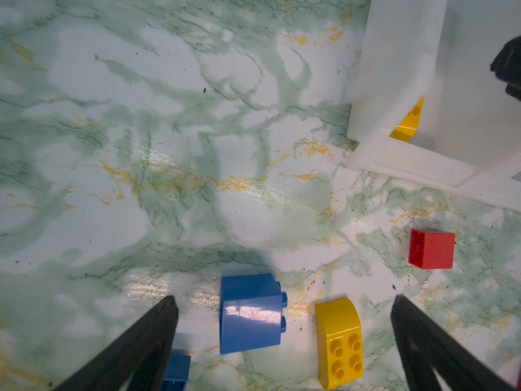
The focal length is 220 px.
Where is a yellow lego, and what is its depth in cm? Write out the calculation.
Location: (339, 334)
Edge pixels: (317, 344), (361, 342)
Size in pixels = √((361 − 317)² + (344 − 342)²) = 44 px
Physical size ≈ 3.5 cm
Distance = focal length × physical size ÷ size in pixels = 220 × 3.5 ÷ 44 = 17.5 cm
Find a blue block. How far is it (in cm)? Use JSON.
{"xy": [176, 372], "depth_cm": 14.0}
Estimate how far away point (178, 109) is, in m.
0.154
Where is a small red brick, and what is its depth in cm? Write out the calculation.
Location: (430, 254)
Edge pixels: (410, 247), (453, 251)
Size in pixels = √((453 − 410)² + (251 − 247)²) = 43 px
Physical size ≈ 4.1 cm
Distance = focal length × physical size ÷ size in pixels = 220 × 4.1 ÷ 43 = 21.0 cm
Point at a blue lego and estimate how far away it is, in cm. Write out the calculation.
Location: (253, 323)
Edge pixels: (219, 314), (281, 314)
Size in pixels = 281 − 219 = 62 px
Physical size ≈ 4.0 cm
Distance = focal length × physical size ÷ size in pixels = 220 × 4.0 ÷ 62 = 14.2 cm
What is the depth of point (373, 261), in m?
0.205
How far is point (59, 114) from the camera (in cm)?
13.5
